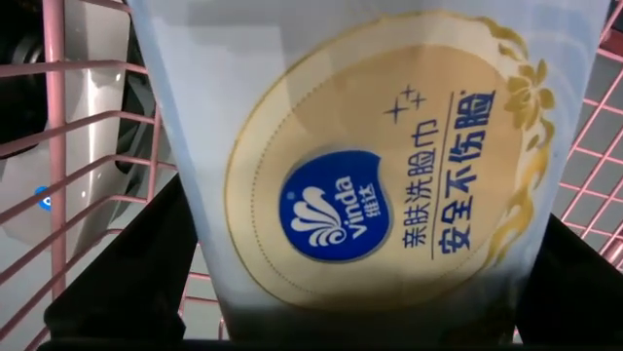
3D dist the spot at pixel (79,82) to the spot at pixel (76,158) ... 129 mm
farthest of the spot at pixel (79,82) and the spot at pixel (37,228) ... the spot at pixel (37,228)
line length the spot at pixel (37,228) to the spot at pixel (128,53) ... 380 mm
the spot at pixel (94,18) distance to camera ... 465 mm
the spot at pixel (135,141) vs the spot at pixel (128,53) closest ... the spot at pixel (128,53)
